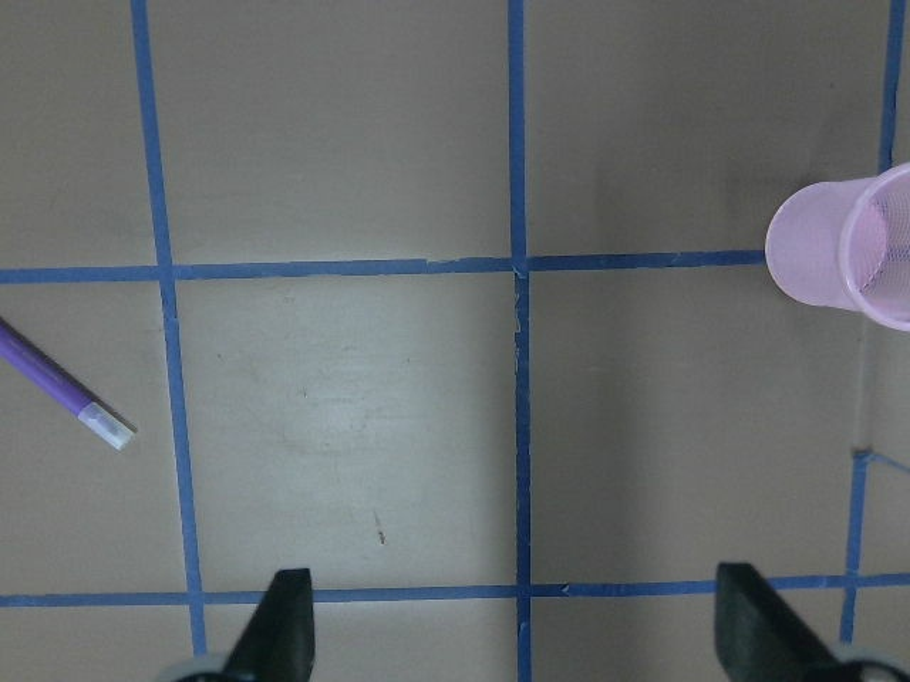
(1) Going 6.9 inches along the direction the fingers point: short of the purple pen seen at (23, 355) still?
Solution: Yes
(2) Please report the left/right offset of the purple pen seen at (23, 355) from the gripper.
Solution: Left by 0.312 meters
